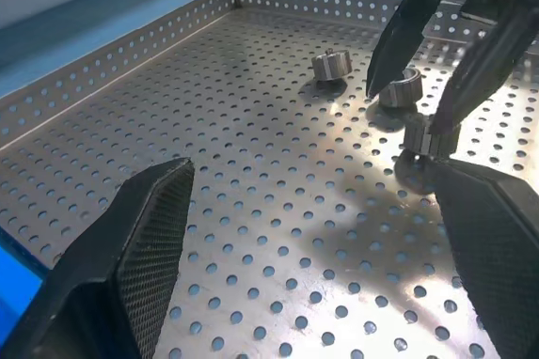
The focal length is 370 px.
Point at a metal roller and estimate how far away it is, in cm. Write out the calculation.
Position in the image: (331, 66)
Endpoints: (313, 68), (350, 60)
Apparent size = √((350 − 313)² + (68 − 60)²) = 38 px
Physical size ≈ 3.5 cm
Distance = focal length × physical size / apparent size = 370 × 3.5 / 38 = 34.1 cm
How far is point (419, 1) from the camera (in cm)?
21.8
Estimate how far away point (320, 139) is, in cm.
29.1
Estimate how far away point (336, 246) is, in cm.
21.4
